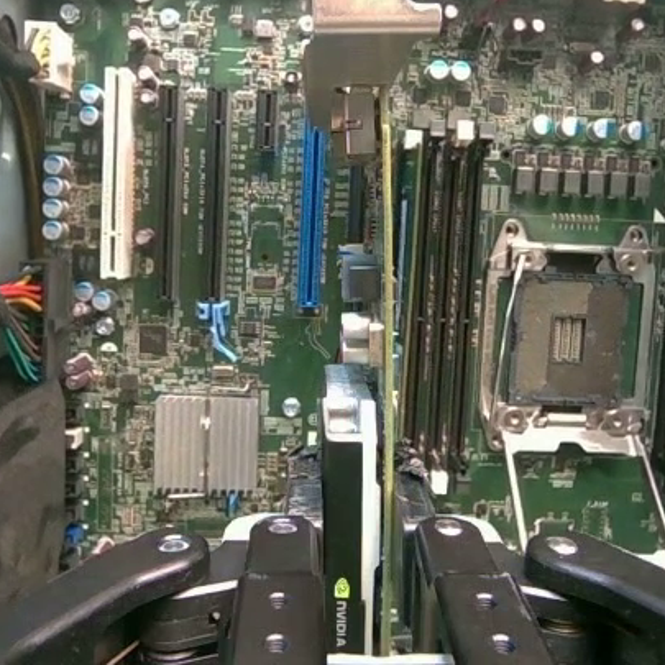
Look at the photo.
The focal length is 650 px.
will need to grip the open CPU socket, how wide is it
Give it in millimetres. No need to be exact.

78

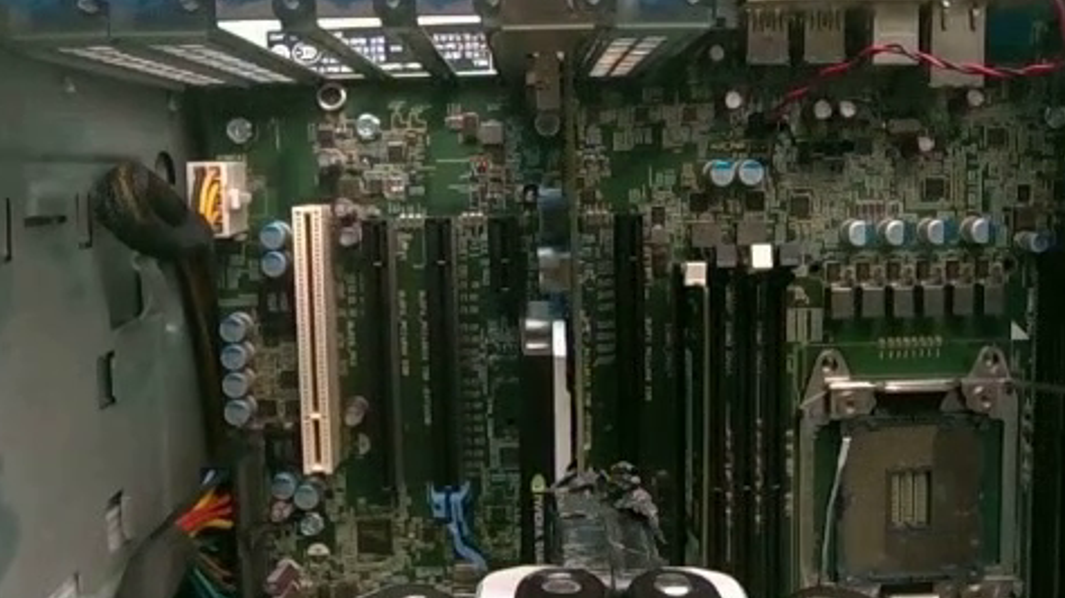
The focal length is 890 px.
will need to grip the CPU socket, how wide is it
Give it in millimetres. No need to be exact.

76

